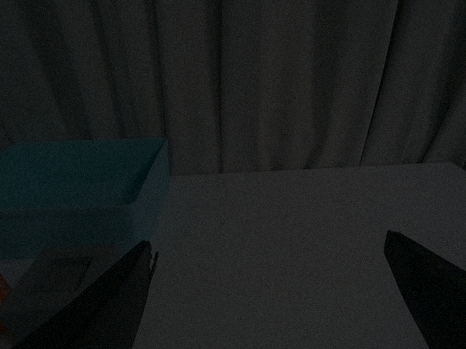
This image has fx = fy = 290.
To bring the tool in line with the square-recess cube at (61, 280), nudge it left.
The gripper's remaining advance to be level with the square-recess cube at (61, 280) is 16cm.
